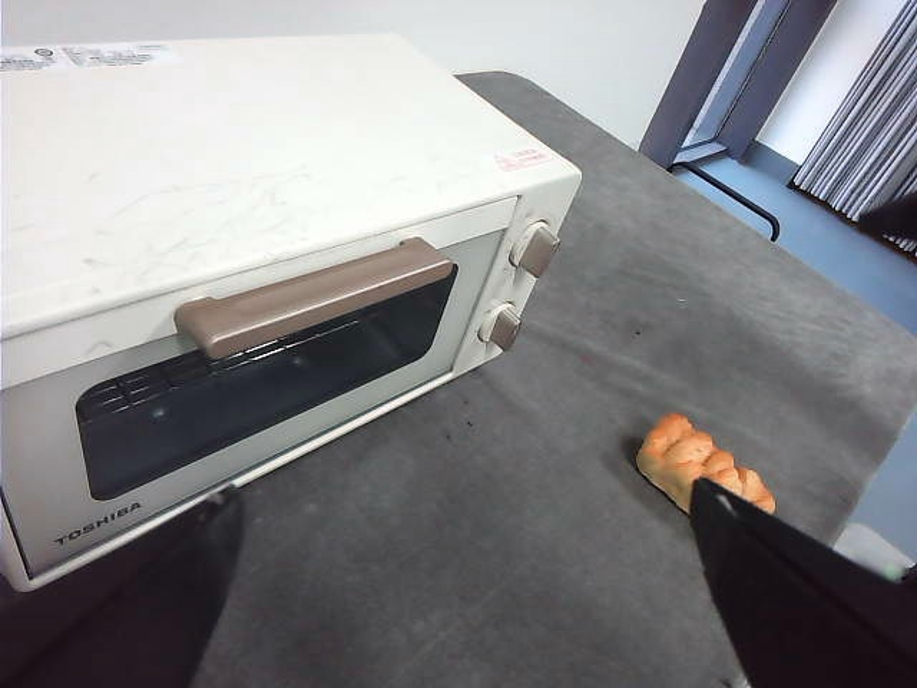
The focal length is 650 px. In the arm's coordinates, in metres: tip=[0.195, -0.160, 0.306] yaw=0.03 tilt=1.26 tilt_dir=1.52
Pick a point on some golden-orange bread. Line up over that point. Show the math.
Golden-orange bread: at (702, 462)
Going straight down, the gripper lands: below the picture
Offset right in the picture ≈ 0.244 m
Offset up in the picture ≈ 0.262 m
Picture right, in the arm's axes = (cos(yaw), sin(yaw)) = (cos(0.03), sin(0.03)) = (1.000, 0.030)
Picture up, in the arm's axes = (-sin(yaw), cos(yaw)) = (-0.030, 1.000)
Move = offset right × picture right + offset up × picture up = 0.244 × (1.000, 0.030) + 0.262 × (-0.030, 1.000) = (0.236, 0.269) m
Goal = tip + move = (0.195, -0.160) + (0.236, 0.269) = (0.431, 0.109) m
Distance to move = √(0.236² + 0.269²) = 0.358 m
Lined up already (within 0.02 m)? 0.358 ≥ 0.02, so no
